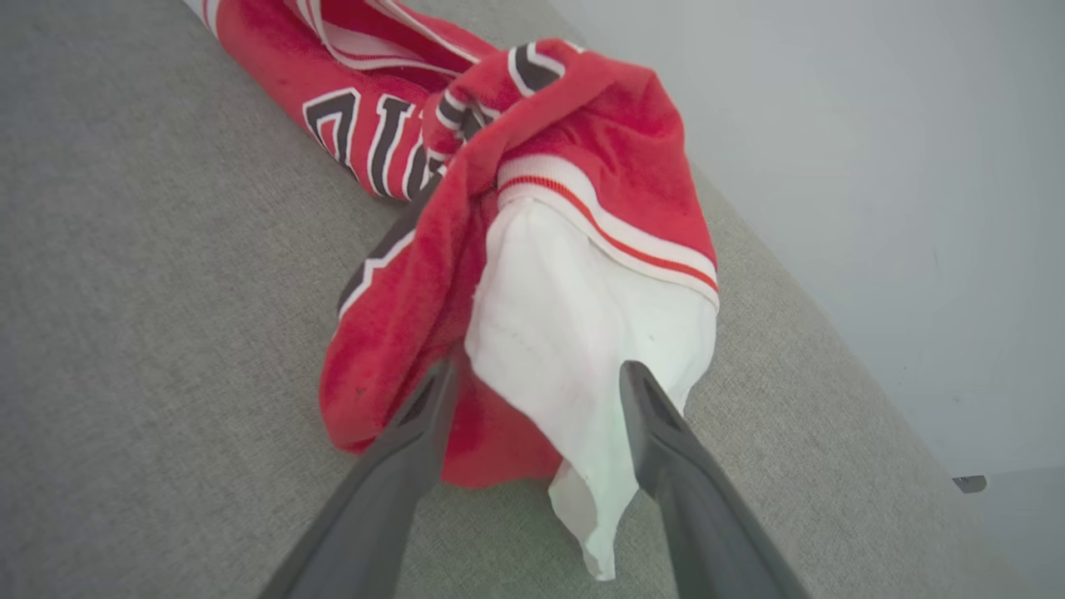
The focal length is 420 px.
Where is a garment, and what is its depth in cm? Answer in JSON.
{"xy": [542, 267], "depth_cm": 10.7}
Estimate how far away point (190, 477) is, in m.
0.130
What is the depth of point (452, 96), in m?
0.119
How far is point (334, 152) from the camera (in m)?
0.161
